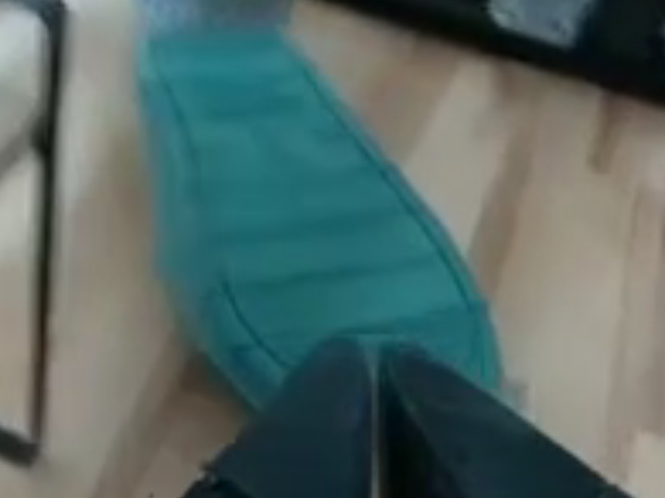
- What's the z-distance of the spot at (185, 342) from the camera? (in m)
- 0.44 m
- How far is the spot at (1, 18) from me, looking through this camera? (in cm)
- 60 cm
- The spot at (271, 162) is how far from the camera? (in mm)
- 444 mm
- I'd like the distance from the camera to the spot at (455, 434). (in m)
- 0.08 m
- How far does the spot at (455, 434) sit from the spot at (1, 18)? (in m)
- 0.57 m
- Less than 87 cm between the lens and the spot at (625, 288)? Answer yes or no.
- Yes
